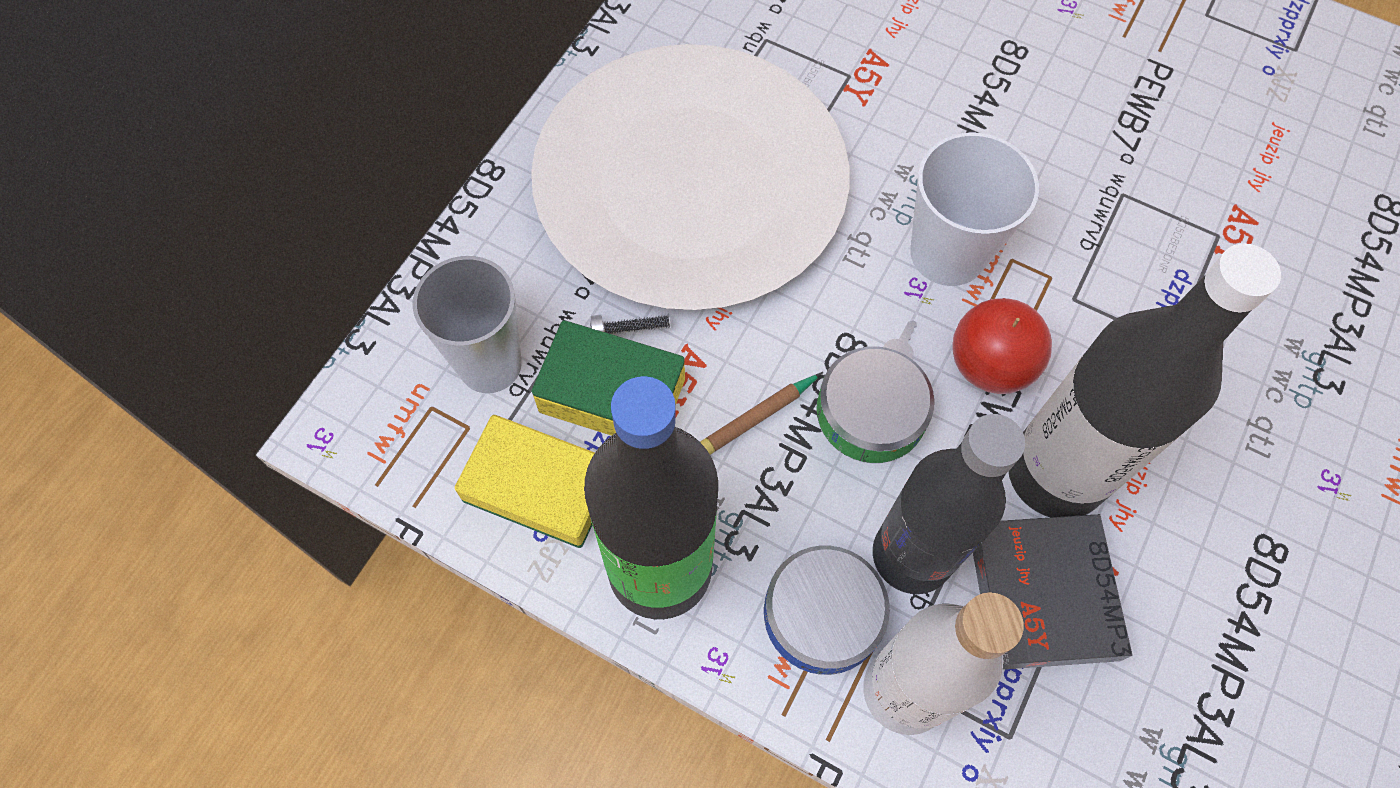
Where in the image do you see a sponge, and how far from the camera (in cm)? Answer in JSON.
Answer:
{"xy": [597, 373], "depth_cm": 79.0}

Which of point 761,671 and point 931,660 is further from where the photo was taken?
point 761,671

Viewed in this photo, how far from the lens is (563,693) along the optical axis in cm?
146.1

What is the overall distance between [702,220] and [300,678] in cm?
96.4

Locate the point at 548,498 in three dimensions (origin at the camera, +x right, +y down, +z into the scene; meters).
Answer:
(-0.108, 0.075, 0.761)

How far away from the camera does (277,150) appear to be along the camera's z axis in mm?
938

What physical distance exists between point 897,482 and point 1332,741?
0.339 meters

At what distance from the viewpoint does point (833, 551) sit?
0.742 metres

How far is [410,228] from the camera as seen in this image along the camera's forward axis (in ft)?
3.963

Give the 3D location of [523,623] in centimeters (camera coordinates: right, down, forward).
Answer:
(-24.9, 32.3, 149.9)

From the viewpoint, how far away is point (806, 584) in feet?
2.404

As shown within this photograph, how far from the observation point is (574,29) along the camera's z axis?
134.9 cm

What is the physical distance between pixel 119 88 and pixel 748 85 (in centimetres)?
49.0

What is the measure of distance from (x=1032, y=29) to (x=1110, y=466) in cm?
48.2

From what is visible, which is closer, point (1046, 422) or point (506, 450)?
point (1046, 422)

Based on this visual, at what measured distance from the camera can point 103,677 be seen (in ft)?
4.804

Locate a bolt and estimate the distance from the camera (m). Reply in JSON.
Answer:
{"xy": [629, 324], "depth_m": 0.835}

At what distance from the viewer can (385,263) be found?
1.194 m
